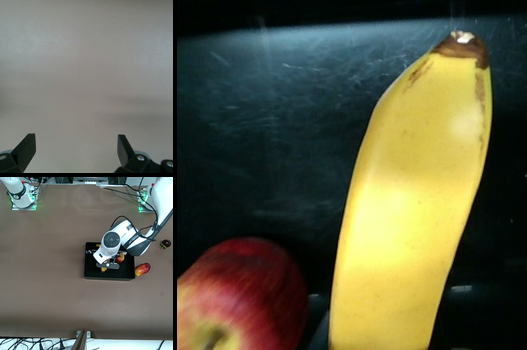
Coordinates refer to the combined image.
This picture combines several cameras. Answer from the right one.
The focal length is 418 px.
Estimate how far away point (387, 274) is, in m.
0.111
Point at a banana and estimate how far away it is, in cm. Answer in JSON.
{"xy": [412, 224], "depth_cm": 10.7}
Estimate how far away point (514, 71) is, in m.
0.220
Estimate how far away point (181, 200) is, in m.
0.249
